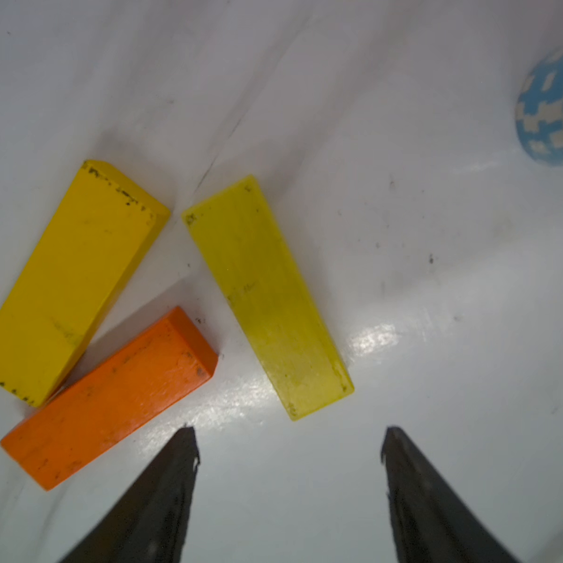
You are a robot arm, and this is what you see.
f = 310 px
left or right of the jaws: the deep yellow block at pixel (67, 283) left
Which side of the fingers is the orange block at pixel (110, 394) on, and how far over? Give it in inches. 2.8 inches left
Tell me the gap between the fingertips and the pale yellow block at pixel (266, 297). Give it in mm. around 46 millimetres
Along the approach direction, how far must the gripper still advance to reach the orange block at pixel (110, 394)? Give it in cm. around 2.7 centimetres
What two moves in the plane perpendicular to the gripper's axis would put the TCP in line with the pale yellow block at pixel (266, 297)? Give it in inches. 0.3 inches left / 1.1 inches up
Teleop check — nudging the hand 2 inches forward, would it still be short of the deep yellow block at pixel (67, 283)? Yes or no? no
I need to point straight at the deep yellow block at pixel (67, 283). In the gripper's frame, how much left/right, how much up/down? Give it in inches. 3.1 inches left / 1.3 inches up
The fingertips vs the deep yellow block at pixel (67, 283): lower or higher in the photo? lower
